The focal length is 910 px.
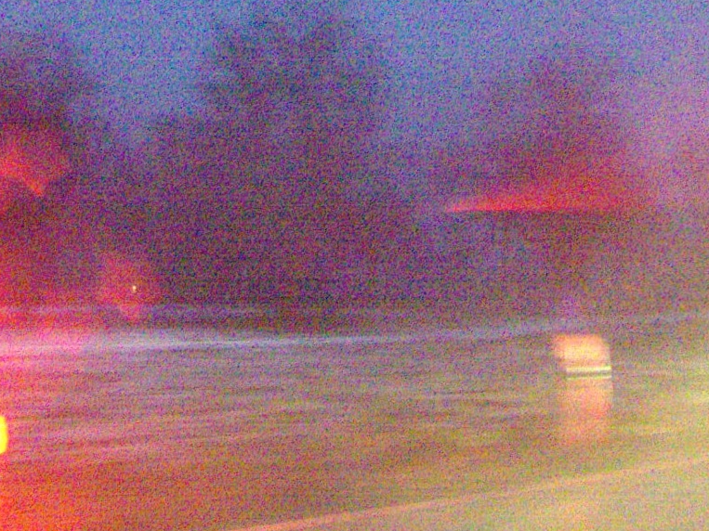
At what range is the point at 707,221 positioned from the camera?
4898cm

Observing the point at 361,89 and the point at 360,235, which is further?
the point at 360,235

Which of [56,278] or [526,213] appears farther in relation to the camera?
[526,213]

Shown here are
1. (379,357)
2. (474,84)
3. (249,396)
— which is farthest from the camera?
(474,84)

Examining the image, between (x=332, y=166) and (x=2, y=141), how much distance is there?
21631 mm

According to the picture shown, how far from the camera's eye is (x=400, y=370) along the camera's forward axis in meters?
13.5

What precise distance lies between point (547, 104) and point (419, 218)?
2509cm

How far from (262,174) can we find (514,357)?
11.4 m

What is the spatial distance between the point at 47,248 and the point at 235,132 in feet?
73.2

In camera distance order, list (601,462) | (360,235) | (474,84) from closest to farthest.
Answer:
(601,462) → (474,84) → (360,235)

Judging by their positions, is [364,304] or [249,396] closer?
[249,396]

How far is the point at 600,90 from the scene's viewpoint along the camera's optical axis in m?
35.5

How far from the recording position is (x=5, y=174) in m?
2.19

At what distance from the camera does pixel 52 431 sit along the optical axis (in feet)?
7.37

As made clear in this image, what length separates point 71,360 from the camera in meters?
2.30

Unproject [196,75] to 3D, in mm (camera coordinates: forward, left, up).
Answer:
(26621, 4693, 5378)

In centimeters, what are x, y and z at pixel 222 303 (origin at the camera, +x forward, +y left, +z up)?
(3056, 450, -123)

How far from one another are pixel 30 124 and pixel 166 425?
6752mm

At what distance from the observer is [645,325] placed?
22297mm

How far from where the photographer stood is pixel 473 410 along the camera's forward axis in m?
9.46

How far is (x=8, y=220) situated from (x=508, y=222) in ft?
132

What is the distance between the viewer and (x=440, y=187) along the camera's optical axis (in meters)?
38.1

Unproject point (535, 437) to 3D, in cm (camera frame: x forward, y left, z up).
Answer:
(869, -164, -152)
